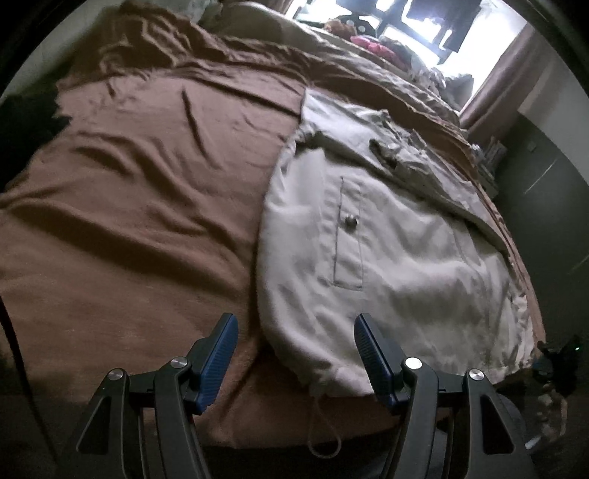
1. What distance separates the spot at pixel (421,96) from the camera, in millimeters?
About 878 mm.
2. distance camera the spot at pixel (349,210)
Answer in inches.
About 9.9 in.
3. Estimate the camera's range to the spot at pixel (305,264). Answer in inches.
About 6.9 in.
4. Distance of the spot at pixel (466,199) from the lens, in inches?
About 20.8 in.
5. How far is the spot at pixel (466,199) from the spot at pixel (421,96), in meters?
About 0.720 m.
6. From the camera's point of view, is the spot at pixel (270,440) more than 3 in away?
Yes.
